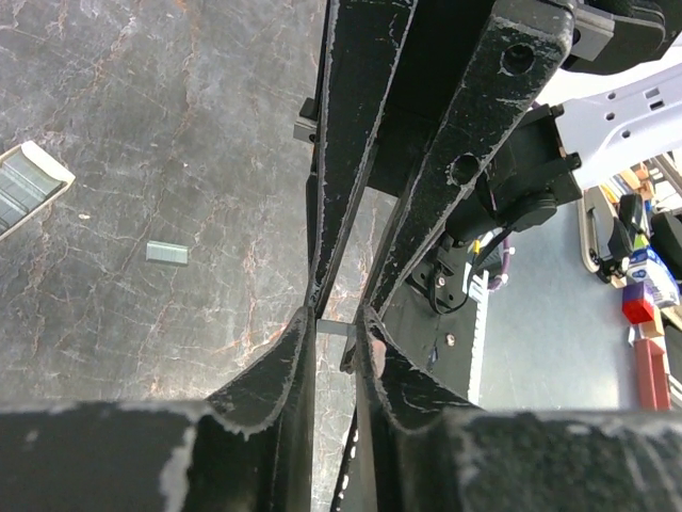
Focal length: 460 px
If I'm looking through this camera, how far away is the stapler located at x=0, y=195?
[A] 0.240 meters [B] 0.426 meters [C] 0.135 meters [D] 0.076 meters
A
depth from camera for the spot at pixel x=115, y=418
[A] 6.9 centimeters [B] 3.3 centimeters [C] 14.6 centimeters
B
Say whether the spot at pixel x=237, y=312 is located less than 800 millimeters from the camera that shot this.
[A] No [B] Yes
B
